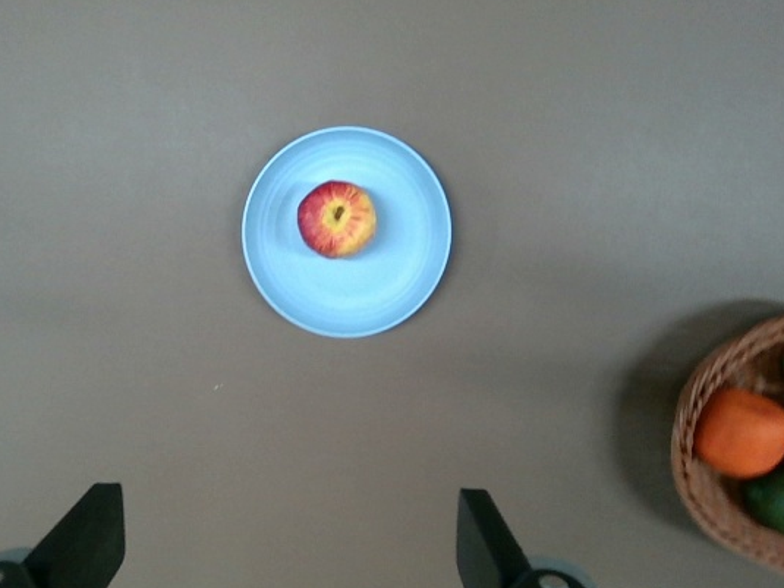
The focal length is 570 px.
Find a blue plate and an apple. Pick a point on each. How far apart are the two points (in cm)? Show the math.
Blue plate: at (362, 294), depth ≈ 56.5 cm
Apple: at (337, 219), depth ≈ 50.1 cm
Gap across the image ≈ 6.9 cm
Depth gap = 56.5 − 50.1 = 6.4 cm
Total distance = √(gap across the image² + depth gap²) = √(6.9² + 6.4²) = 9.4 cm
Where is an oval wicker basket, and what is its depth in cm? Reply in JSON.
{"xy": [748, 362], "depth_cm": 52.8}
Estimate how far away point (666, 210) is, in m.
0.532
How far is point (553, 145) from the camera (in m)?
0.531
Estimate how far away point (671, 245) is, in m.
0.537
